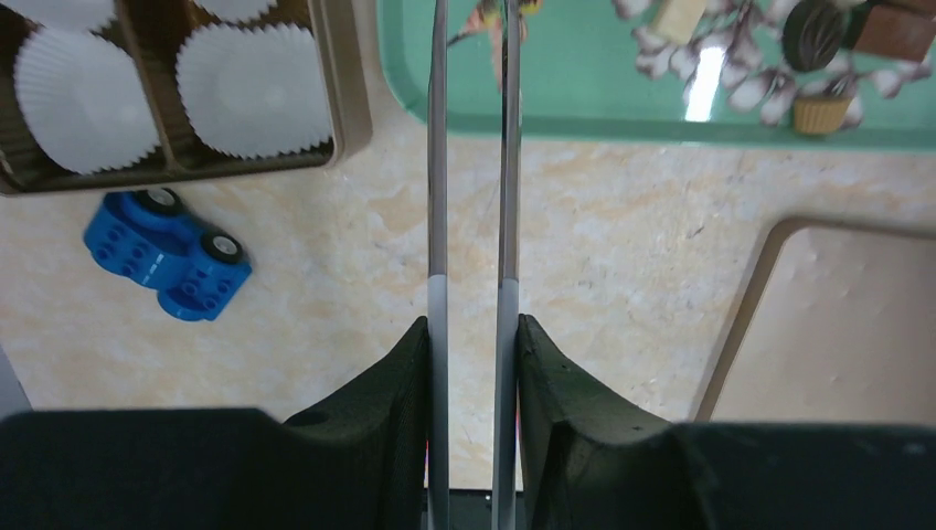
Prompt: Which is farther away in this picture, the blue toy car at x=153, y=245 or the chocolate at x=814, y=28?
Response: The blue toy car.

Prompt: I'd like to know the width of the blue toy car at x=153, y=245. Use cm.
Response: Roughly 5.2 centimetres.

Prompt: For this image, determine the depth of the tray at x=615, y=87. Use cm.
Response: Roughly 26.7 centimetres.

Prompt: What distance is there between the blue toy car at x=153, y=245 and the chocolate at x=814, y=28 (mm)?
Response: Roughly 384 millimetres.

